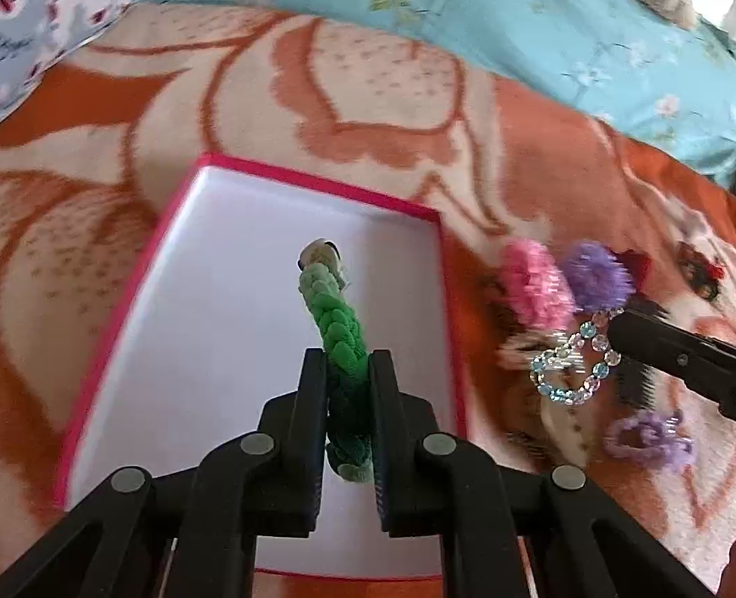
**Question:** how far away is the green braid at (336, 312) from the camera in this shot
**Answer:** 12.7 cm

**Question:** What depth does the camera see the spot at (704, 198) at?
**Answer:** 61.5 cm

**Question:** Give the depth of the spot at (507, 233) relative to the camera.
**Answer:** 43.9 cm

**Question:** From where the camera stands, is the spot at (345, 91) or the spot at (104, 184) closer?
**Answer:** The spot at (104, 184)

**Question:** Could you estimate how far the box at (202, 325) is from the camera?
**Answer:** 25.3 cm

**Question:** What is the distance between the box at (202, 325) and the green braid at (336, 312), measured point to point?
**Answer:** 15.8 cm

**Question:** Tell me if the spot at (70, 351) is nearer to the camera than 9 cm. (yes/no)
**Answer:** No

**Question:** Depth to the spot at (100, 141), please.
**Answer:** 31.3 cm

